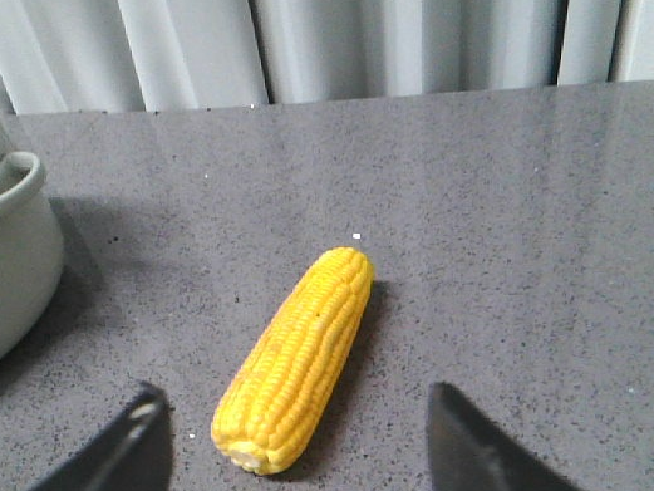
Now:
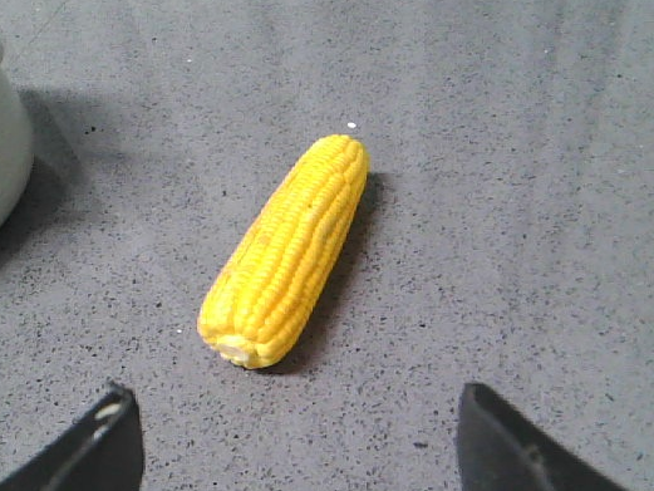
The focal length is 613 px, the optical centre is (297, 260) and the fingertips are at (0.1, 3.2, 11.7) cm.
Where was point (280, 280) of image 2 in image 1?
[290, 387]
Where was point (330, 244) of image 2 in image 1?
[338, 351]
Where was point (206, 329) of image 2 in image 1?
[219, 435]
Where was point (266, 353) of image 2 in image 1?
[277, 459]
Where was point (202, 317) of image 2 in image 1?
[215, 422]
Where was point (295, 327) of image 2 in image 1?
[305, 433]
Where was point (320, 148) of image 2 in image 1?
[328, 260]
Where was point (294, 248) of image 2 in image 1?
[303, 356]
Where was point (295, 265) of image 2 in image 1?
[304, 372]
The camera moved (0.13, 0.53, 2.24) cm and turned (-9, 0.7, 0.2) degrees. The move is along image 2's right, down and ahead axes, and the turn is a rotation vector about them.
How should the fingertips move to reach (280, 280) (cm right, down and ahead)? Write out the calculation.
Same point in image 1: (290, 387)
Lens distortion: small
Without the rotation = (290, 387) rotated by (9, -0.7, -0.2) degrees = (283, 289)
Parallax in y = 289 - 280 = 9 px, too small to triangulate
Depth by eye: about 29.6 cm
Right of the camera = (x - centre x) * depth / focal length = (280 - 297) * 29.6 / 613 = -0.8 cm
Down from the camera = (y - centre y) * depth / focal length = (280 - 260) * 29.6 / 613 = 1.0 cm
From the fingertips = (right, down, depth) - fingertips = (-0.8, 1.0, 29.6) - (0.1, 3.2, 11.7) = (-0.9, -2.2, 17.9) cm
Is that point where the fingertips would close? no
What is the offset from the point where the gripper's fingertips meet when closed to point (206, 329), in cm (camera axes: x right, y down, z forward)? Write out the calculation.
Same point in image 1: (219, 435)
Lens distortion: small
Without the rotation = (219, 435) rotated by (9, -0.7, -0.2) degrees = (214, 335)
Parallax in x = 214 - 206 = 8 px, too small to triangulate
Depth by eye: about 29.4 cm
Right of the camera = (x - centre x) * depth / focal length = (206 - 297) * 29.4 / 613 = -4.4 cm
Down from the camera = (y - centre y) * depth / focal length = (329 - 260) * 29.4 / 613 = 3.3 cm
From the fingertips = (right, down, depth) - fingertips = (-4.4, 3.3, 29.4) - (0.1, 3.2, 11.7) = (-4.5, 0.1, 17.7) cm
Is that point where the fingertips would close? no
